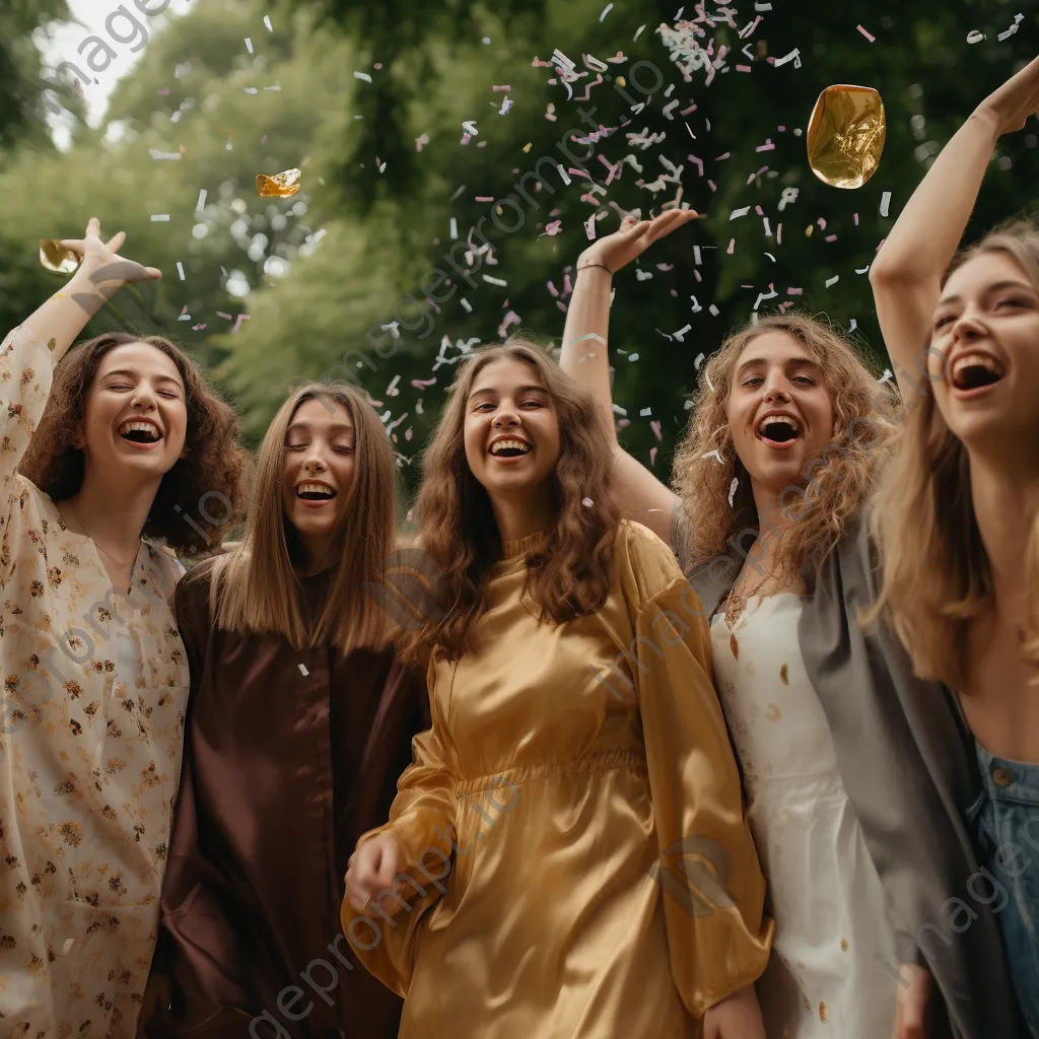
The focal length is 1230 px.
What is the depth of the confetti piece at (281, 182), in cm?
321.9
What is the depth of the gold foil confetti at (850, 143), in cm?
275.6
